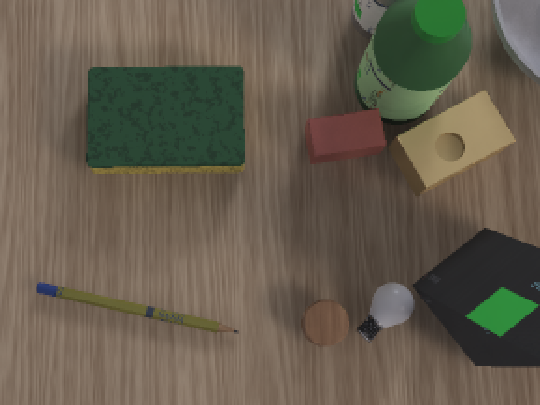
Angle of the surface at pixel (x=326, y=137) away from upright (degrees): 90°
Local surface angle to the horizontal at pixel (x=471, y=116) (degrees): 0°
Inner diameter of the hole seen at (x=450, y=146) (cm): 2.1cm
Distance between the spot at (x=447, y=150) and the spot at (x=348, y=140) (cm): 6.9cm
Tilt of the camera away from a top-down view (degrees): 9°
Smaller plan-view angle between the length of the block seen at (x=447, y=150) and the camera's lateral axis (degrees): 28°
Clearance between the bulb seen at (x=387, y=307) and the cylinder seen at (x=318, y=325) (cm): 0.6cm
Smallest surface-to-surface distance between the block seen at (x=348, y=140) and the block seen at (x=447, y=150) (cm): 0.7cm
